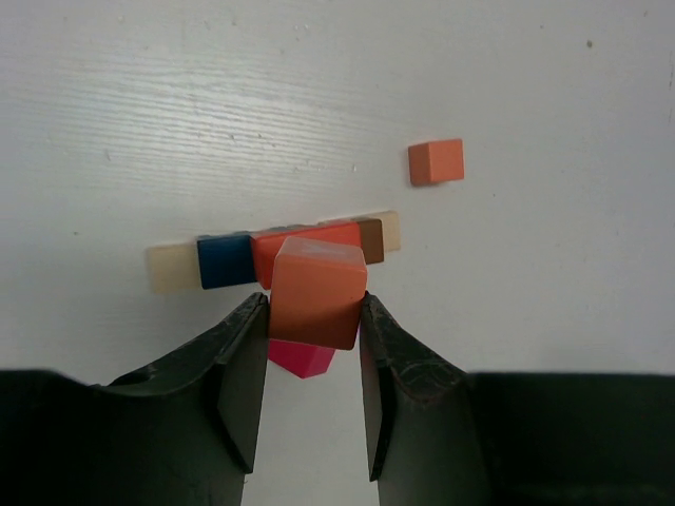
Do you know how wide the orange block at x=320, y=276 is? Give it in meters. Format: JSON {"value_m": 0.030}
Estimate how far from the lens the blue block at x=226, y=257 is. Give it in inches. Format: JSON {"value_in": 9.7}
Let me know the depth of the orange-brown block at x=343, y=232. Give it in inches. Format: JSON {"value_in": 9.3}
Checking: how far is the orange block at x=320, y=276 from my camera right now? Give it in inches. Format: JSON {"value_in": 5.3}
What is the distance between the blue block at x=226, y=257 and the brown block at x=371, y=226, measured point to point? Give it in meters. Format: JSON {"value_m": 0.096}
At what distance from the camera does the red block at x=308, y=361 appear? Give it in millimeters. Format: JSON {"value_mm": 291}
